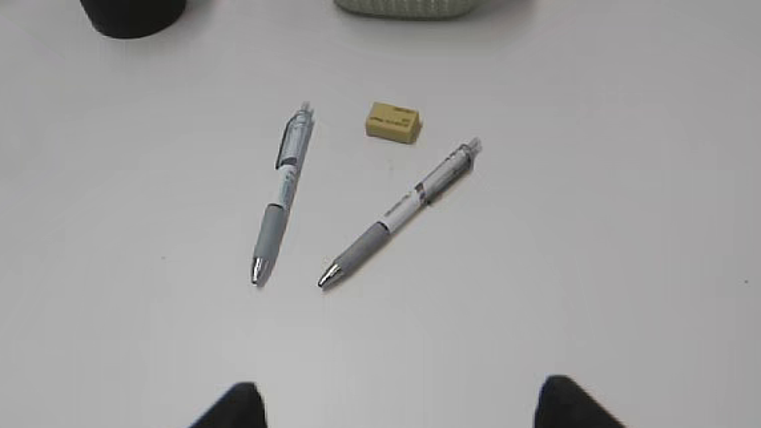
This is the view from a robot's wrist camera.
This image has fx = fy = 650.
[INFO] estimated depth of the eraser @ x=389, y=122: 43.4 cm
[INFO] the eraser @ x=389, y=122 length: 3.5 cm
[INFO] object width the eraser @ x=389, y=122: 2.3 cm
